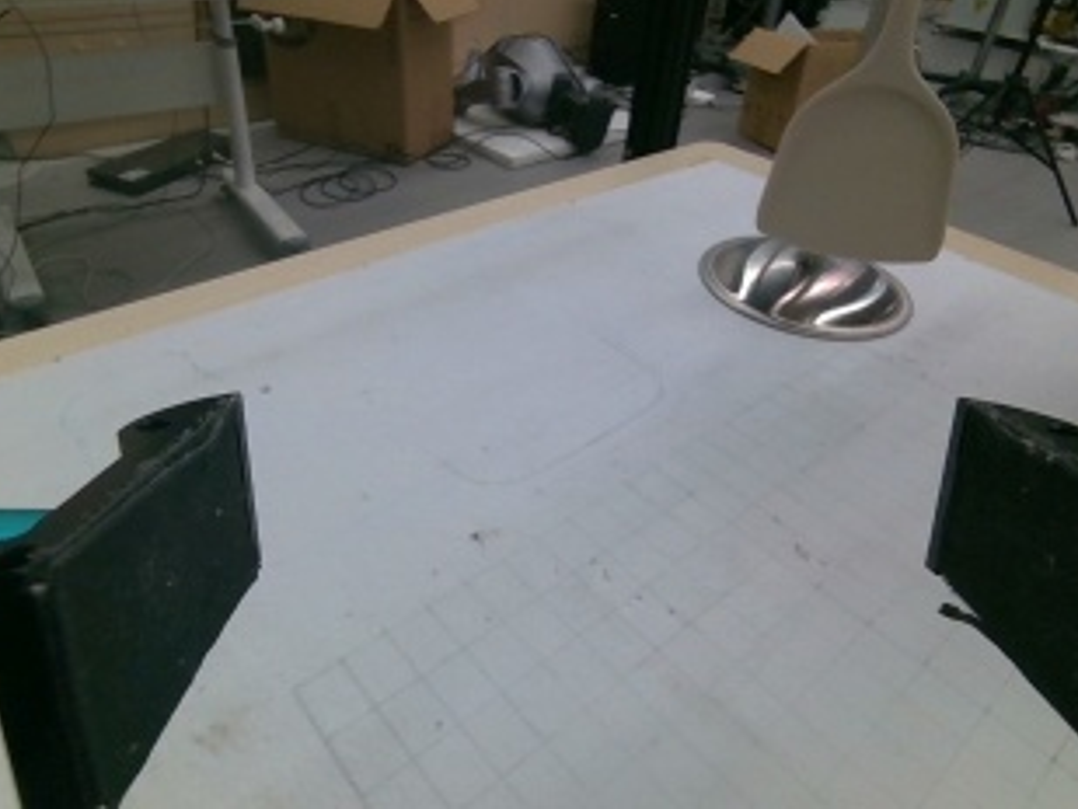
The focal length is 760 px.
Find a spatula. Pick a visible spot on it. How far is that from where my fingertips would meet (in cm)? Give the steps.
Where the fingertips would meet: pixel (581, 440), depth ≈ 11.4 cm
Spatula: pixel (856, 190), depth ≈ 45.9 cm
Forward = object depth - fingertip depth = 45.9 - 11.4 = 34.5 cm
Right of the fingertips ≈ 19.7 cm
Down from the fingertips ≈ -12.9 cm
Total distance = √(forward² + right² + down²) = √(34.5² + 19.7² + (-12.9)²) = 41.8 cm
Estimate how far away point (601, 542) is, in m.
0.336
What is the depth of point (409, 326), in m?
0.471
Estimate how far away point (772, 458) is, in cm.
39.0
